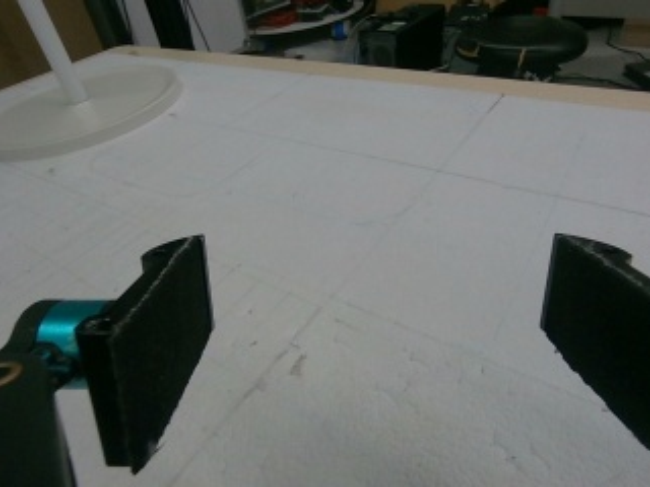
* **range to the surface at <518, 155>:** 285 mm
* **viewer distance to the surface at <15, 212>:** 324 mm
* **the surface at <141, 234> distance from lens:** 277 mm
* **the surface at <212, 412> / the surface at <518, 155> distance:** 238 mm
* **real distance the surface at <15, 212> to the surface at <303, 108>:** 241 mm
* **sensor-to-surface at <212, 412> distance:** 174 mm
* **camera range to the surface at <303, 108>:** 395 mm
